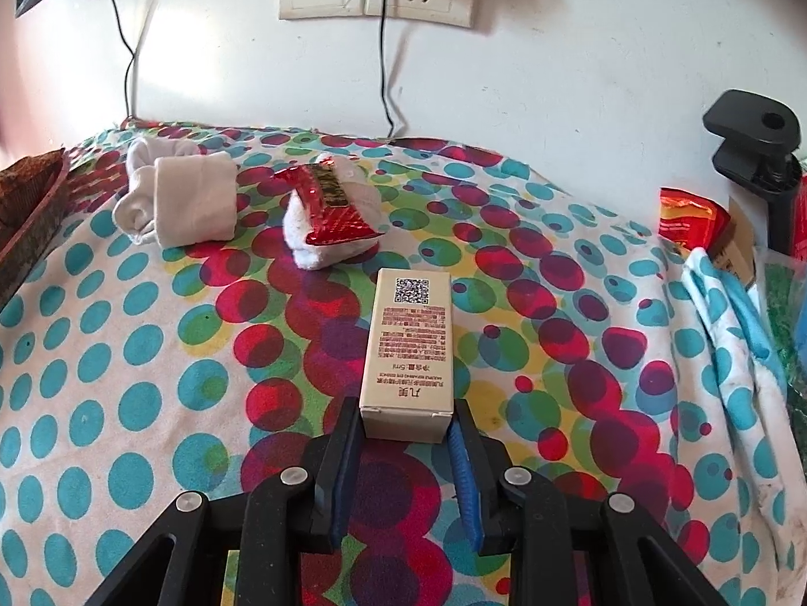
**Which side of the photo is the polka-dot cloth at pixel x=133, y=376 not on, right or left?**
right

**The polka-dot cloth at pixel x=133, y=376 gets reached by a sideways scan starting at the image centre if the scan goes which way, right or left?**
left

